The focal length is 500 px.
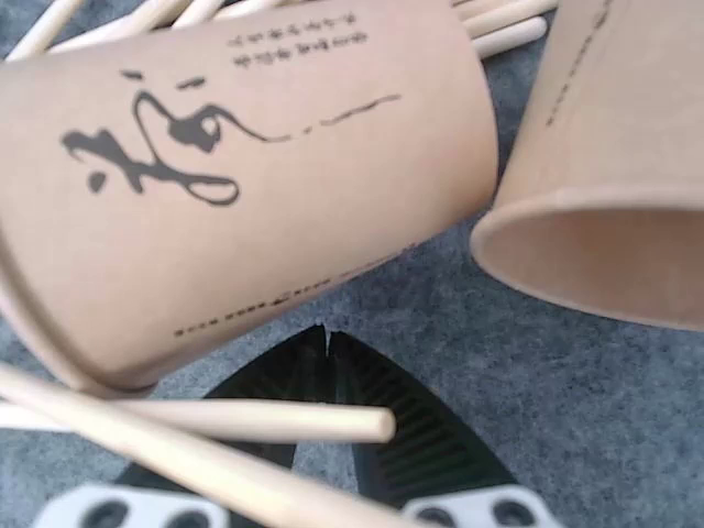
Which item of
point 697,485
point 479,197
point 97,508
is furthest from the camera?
point 697,485

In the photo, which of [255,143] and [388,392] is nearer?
[255,143]

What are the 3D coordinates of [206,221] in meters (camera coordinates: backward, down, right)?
(-0.073, -0.006, -0.021)

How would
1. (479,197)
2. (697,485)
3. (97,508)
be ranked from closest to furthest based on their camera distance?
(97,508) < (479,197) < (697,485)

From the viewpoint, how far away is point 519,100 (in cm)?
13.3

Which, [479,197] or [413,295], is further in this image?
[413,295]

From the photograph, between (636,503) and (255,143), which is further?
(636,503)

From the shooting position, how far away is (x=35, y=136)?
0.225ft

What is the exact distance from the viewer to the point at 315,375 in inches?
4.64

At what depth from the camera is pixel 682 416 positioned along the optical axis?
122 millimetres

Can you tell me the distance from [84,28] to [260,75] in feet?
0.37

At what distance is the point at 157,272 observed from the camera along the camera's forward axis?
0.07 metres

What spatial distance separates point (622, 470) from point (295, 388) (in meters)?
0.08

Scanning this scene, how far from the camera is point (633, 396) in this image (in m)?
0.12

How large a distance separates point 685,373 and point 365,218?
0.316ft

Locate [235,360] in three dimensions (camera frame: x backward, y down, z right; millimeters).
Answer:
(-143, 28, -32)

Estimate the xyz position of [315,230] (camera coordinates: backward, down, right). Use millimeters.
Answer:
(-80, -5, -5)

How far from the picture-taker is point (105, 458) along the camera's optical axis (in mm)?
143

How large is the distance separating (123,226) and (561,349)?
106 millimetres

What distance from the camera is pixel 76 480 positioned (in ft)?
0.47

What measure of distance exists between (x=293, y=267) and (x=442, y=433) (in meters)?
0.04

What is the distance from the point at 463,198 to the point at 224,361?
87 millimetres

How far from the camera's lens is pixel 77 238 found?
69 mm
